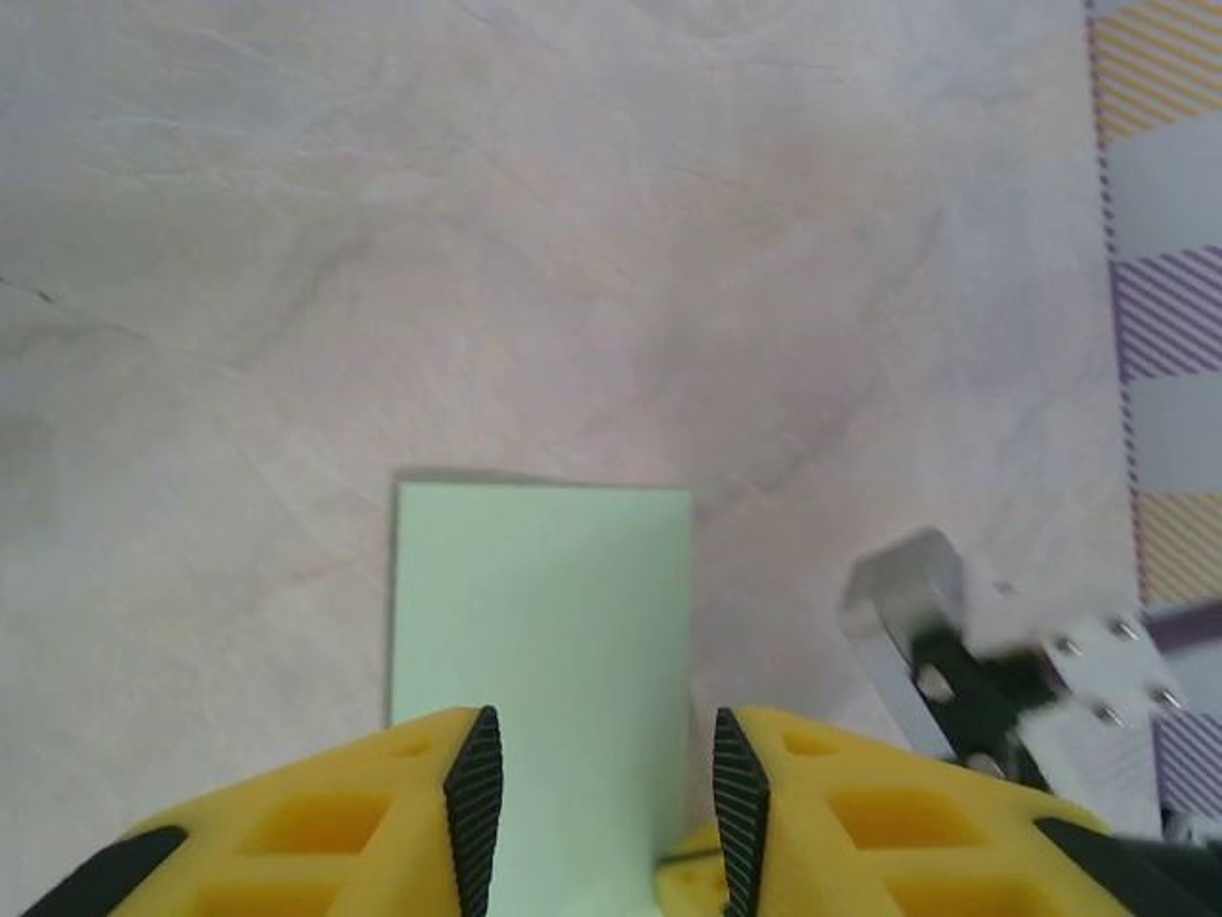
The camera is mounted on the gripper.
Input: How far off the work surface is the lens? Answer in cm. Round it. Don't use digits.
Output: sixteen centimetres
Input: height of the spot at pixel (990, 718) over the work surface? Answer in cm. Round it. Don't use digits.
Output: nine centimetres
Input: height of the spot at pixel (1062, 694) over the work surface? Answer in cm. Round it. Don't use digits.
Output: ten centimetres
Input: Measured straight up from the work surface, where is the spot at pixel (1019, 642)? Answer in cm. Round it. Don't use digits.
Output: ten centimetres
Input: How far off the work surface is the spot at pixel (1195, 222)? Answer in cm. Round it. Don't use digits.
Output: three centimetres
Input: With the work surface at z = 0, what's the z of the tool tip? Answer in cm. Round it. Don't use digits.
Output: eight centimetres
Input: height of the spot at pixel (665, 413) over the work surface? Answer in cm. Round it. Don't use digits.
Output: zero centimetres
